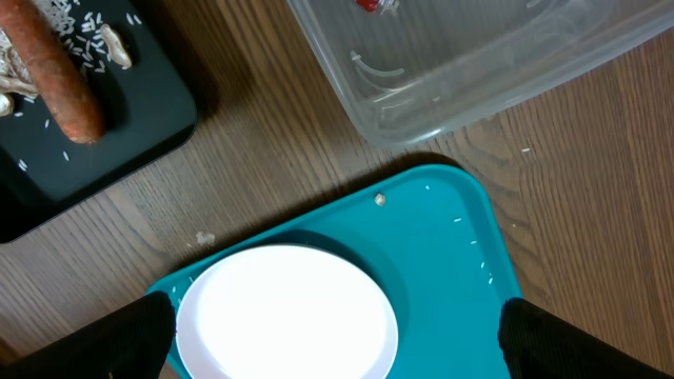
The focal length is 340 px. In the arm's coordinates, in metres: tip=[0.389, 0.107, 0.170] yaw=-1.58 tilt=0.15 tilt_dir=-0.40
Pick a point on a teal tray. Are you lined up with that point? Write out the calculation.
Teal tray: pixel (422, 241)
Where the gripper would land: (325, 162)
Error right in the image ≈ 0.081 m
Error up in the image ≈ -0.066 m
Image right, in the arm's axes = (cos(yaw), sin(yaw)) = (cos(-1.58), sin(-1.58)) = (-0.009, -1.000)
Image up, in the arm's axes = (-sin(yaw), cos(yaw)) = (1.000, -0.009)
Move = error right × image right + error up × image up = 0.081 × (-0.009, -1.000) + (-0.066) × (1.000, -0.009) = (-0.067, -0.080) m
Target = tip + move = (0.389, 0.107) + (-0.067, -0.080) = (0.322, 0.027) m
Length of the move = √((-0.067)² + (-0.080)²) = 0.104 m
Lined up (within 0.02 m)? 0.104 ≥ 0.02, so no
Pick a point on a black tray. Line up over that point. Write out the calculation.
Black tray: pixel (143, 95)
Where the gripper would land: (325, 162)
Error right in the image ≈ -0.128 m
Error up in the image ≈ 0.049 m
Image right, in the arm's axes = (cos(yaw), sin(yaw)) = (cos(-1.58), sin(-1.58)) = (-0.009, -1.000)
Image up, in the arm's axes = (-sin(yaw), cos(yaw)) = (1.000, -0.009)
Move = error right × image right + error up × image up = -0.128 × (-0.009, -1.000) + 0.049 × (1.000, -0.009) = (0.050, 0.128) m
Target = tip + move = (0.389, 0.107) + (0.050, 0.128) = (0.439, 0.235) m
Length of the move = √(0.050² + 0.128²) = 0.137 m
Lined up before the move (within 0.02 m)? 0.137 ≥ 0.02, so no
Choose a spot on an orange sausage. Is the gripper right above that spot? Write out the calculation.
Orange sausage: pixel (66, 94)
Where the gripper would land: (325, 162)
Error right in the image ≈ -0.165 m
Error up in the image ≈ 0.050 m
Image right, in the arm's axes = (cos(yaw), sin(yaw)) = (cos(-1.58), sin(-1.58)) = (-0.009, -1.000)
Image up, in the arm's axes = (-sin(yaw), cos(yaw)) = (1.000, -0.009)
Move = error right × image right + error up × image up = -0.165 × (-0.009, -1.000) + 0.050 × (1.000, -0.009) = (0.051, 0.165) m
Target = tip + move = (0.389, 0.107) + (0.051, 0.165) = (0.440, 0.272) m
Length of the move = √(0.051² + 0.165²) = 0.173 m
Lined up (within 0.02 m)? 0.173 ≥ 0.02, so no
